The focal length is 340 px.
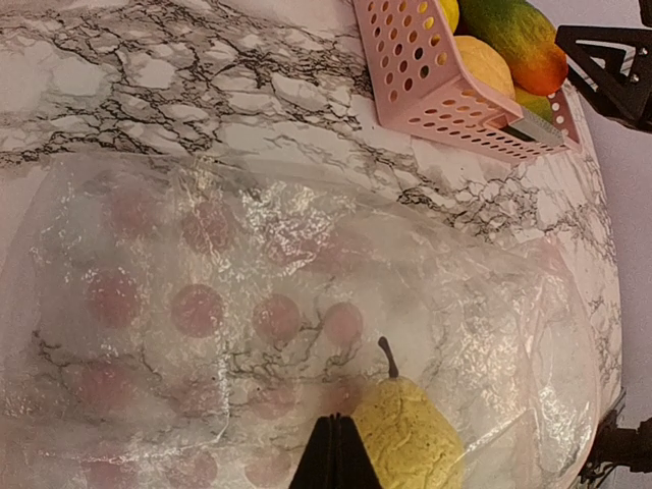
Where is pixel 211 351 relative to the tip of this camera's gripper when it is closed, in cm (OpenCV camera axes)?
(-5.9, -0.5, 5.9)

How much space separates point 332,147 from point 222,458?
18.8 cm

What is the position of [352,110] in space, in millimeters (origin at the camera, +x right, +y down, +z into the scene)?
(14, -97, 223)

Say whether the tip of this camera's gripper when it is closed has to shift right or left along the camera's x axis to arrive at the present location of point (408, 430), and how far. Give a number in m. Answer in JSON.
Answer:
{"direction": "right", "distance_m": 0.033}

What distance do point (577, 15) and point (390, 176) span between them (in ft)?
2.066

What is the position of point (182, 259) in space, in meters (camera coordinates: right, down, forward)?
(-0.071, 0.004, 0.153)

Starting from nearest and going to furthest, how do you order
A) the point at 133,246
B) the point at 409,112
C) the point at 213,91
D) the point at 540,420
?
the point at 133,246
the point at 213,91
the point at 409,112
the point at 540,420

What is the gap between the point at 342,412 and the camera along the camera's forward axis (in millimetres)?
182

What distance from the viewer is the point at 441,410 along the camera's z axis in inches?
8.73

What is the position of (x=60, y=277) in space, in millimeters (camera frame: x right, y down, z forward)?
(-122, 12, 121)

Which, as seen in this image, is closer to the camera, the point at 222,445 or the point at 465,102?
the point at 222,445

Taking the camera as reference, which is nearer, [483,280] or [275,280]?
[275,280]

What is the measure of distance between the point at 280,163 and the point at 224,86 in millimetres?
58

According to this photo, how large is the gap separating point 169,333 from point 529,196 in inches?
14.61

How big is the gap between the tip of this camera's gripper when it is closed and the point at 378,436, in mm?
58

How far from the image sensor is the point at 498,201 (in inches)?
11.90

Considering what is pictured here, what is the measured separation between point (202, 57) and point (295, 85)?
0.204 ft

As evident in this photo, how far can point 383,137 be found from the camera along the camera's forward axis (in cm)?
23.4

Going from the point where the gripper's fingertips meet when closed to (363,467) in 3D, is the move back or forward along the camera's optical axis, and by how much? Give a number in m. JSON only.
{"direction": "back", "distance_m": 0.028}

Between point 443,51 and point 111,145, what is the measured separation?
0.185 m

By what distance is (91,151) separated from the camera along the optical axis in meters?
0.135

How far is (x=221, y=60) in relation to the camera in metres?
0.178

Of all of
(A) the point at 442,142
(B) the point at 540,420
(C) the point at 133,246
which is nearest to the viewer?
(C) the point at 133,246

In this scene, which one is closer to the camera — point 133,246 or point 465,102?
point 133,246

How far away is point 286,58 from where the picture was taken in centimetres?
20.2

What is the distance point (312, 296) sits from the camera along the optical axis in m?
0.185

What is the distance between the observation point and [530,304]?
307mm
